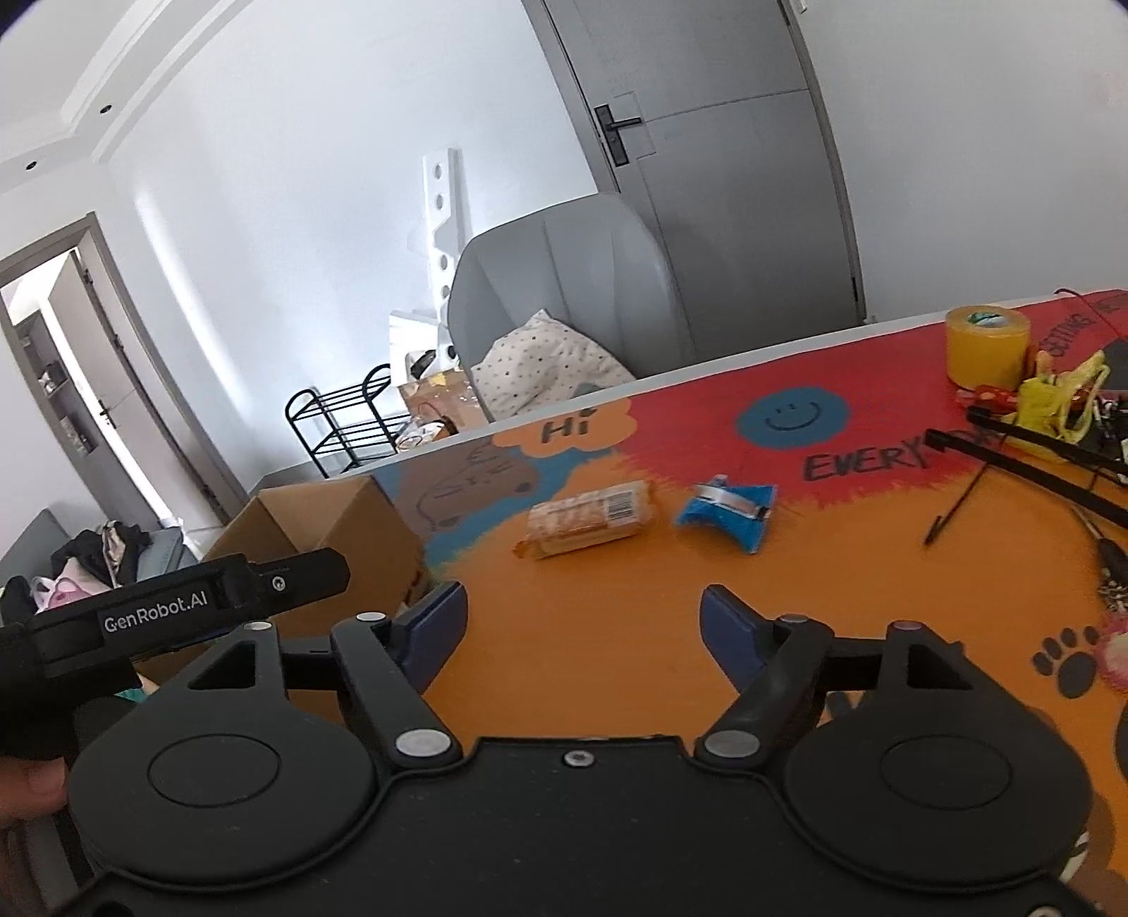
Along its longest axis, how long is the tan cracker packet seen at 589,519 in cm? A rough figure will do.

9 cm.

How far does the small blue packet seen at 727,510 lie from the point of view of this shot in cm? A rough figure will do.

31 cm.

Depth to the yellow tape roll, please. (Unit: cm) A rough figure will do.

31 cm.

